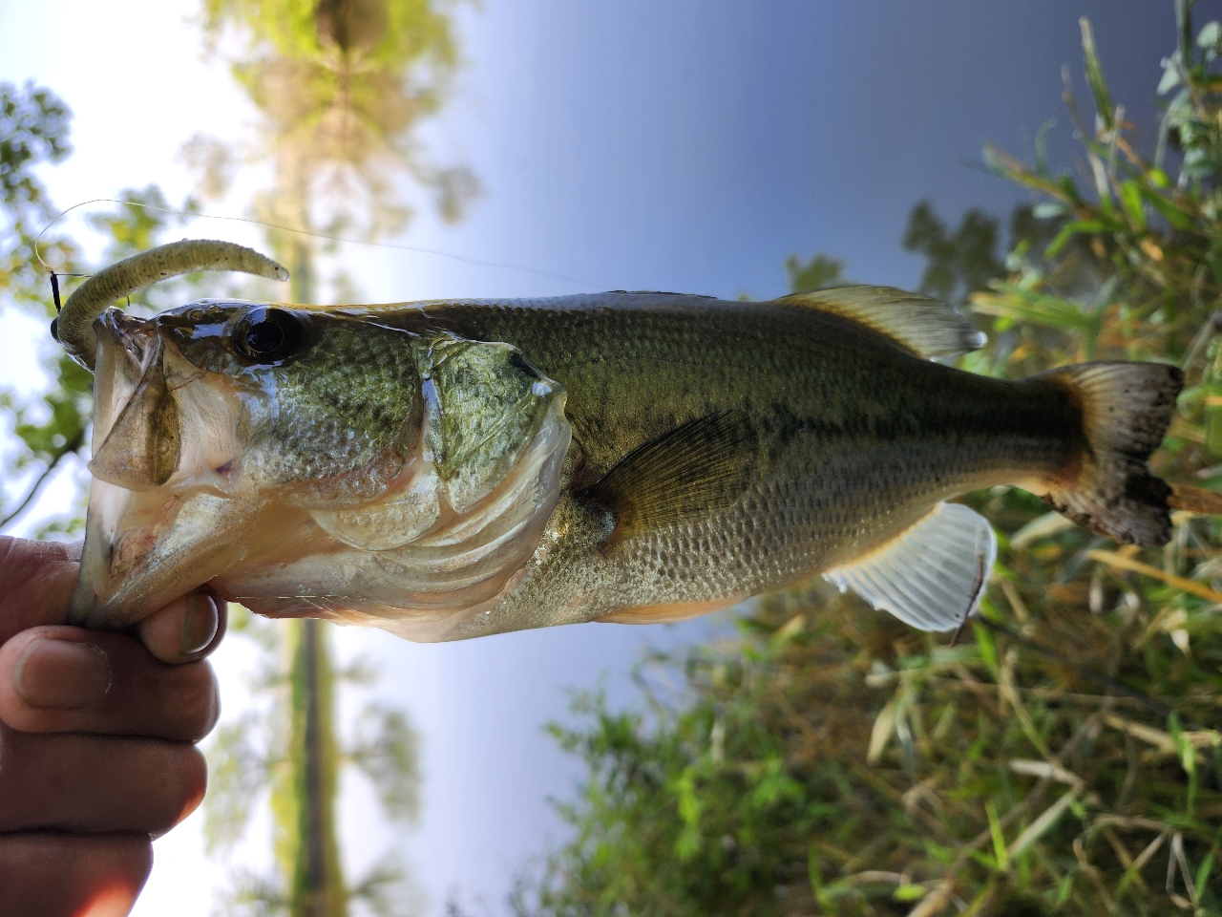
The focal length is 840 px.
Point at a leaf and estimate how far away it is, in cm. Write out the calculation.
Location: (1096, 76)
Opposite edges: (1082, 17), (1108, 129)
Size in the image = sqrt((1108 - 1082)^2 + (129 - 17)^2) = 115 px
Physical size: about 8.0 cm
Distance = focal length * physical size / size in the image = 840 * 8.0 / 115 = 58.4 cm
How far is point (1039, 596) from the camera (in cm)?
64.3
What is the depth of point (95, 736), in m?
0.24
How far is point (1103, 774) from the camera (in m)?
0.56
